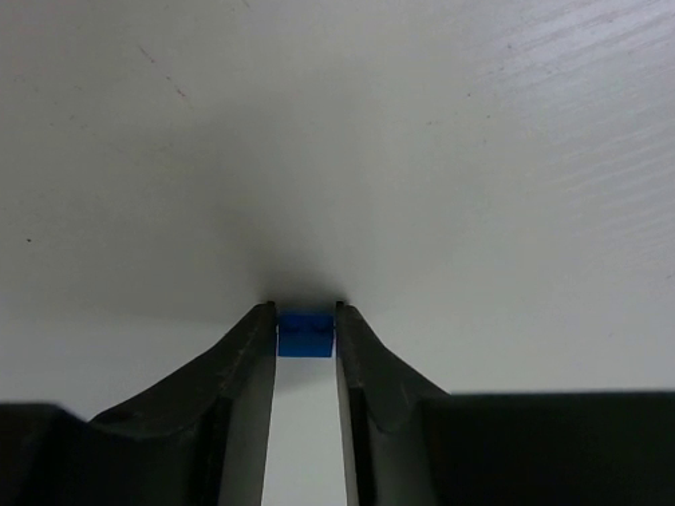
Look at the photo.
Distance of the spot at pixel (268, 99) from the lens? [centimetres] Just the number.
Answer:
10.5
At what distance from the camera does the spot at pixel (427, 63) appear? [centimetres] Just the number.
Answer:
10.1
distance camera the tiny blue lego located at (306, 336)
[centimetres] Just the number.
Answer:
14.5
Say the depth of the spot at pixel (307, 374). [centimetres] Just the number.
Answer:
16.4
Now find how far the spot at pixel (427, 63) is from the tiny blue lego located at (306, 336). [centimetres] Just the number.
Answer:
7.8
